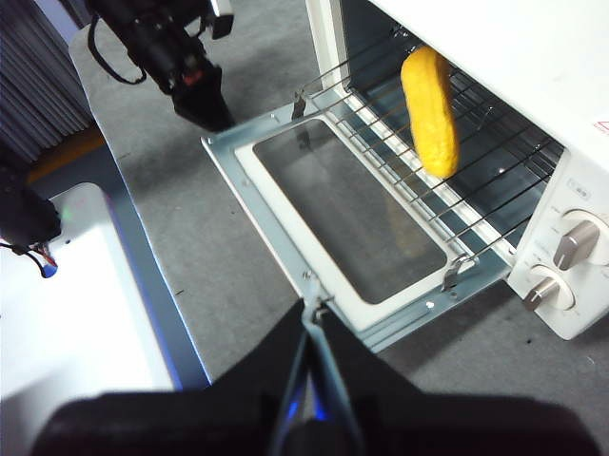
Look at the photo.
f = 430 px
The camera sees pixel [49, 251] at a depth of 50.3 cm.
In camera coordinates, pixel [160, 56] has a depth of 41.2 cm.
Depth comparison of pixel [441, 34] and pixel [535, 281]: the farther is pixel [535, 281].
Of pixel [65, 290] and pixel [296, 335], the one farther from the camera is pixel [65, 290].
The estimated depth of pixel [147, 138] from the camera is 56.9 cm.
